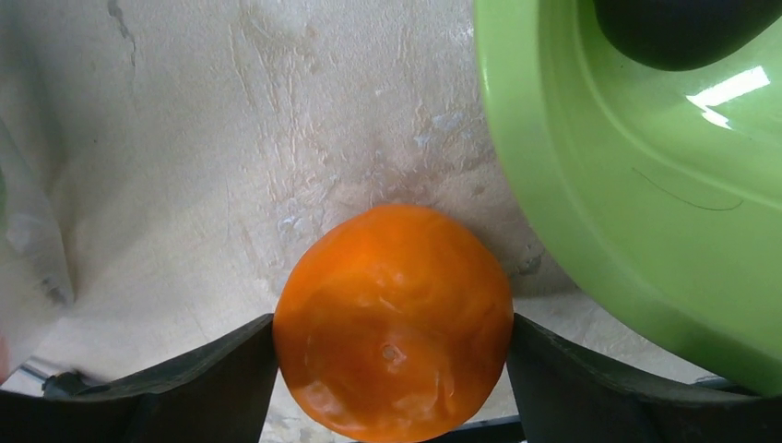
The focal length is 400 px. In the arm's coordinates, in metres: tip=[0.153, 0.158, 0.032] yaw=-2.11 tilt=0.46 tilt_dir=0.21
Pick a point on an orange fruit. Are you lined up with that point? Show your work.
Orange fruit: at (393, 317)
Spot straight below the gripper: (391, 325)
Offset right in the image ≈ 0.010 m
Offset up in the image ≈ 0.024 m
Image right, in the arm's axes = (cos(yaw), sin(yaw)) = (cos(-2.11), sin(-2.11)) = (-0.513, -0.858)
Image up, in the arm's axes = (-sin(yaw), cos(yaw)) = (0.858, -0.513)
Move = offset right × image right + offset up × image up = 0.010 × (-0.513, -0.858) + 0.024 × (0.858, -0.513) = (0.015, -0.021) m
Goal = tip + move = (0.153, 0.158) + (0.015, -0.021) = (0.168, 0.137) m
Length of the move = √(0.015² + (-0.021)²) = 0.026 m
Lined up (within 0.02 m)? 0.026 ≥ 0.02, so no
